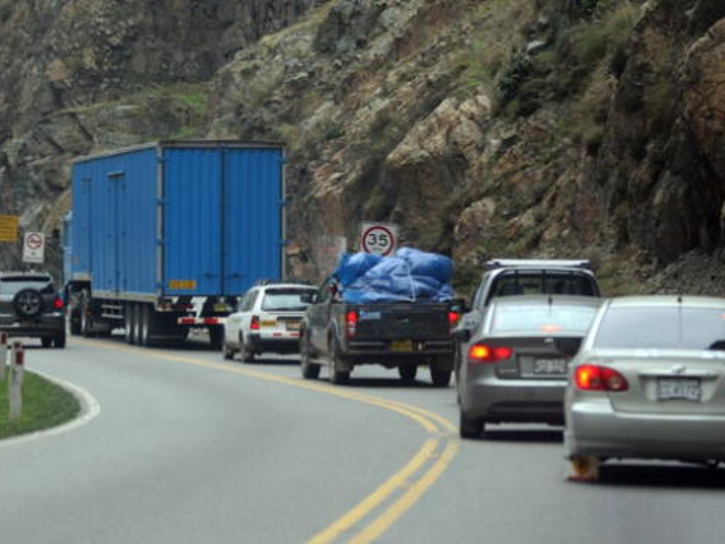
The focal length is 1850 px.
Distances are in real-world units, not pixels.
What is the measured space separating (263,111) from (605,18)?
19150 millimetres

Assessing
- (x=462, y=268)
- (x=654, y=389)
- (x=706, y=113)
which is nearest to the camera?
(x=654, y=389)

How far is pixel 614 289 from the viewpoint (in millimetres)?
39677

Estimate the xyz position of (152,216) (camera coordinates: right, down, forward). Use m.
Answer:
(-4.57, -1.21, 40.33)

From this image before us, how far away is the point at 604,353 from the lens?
14.5m

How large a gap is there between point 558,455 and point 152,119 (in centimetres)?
6376

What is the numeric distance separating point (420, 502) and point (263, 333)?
22.5m

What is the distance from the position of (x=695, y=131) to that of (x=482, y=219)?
38.7ft

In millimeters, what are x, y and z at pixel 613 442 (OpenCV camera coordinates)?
(1946, 1327, 14367)

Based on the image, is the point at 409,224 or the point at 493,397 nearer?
the point at 493,397

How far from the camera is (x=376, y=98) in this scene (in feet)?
193

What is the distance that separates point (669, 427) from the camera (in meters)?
14.2

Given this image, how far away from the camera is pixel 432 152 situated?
51570 millimetres

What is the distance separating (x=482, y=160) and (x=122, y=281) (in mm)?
11594

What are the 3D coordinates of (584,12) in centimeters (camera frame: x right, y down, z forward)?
(613, -716, 5112)

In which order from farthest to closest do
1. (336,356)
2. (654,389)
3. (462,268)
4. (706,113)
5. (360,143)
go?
(360,143), (462,268), (706,113), (336,356), (654,389)

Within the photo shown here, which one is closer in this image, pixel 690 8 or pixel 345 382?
pixel 345 382

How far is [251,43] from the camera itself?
79920 millimetres

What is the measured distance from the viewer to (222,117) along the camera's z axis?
7029 cm

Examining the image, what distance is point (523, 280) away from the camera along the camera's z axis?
23.4 metres

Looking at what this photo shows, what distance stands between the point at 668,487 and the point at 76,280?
35.9 m

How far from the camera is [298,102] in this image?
214ft

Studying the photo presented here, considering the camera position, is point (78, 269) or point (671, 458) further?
point (78, 269)
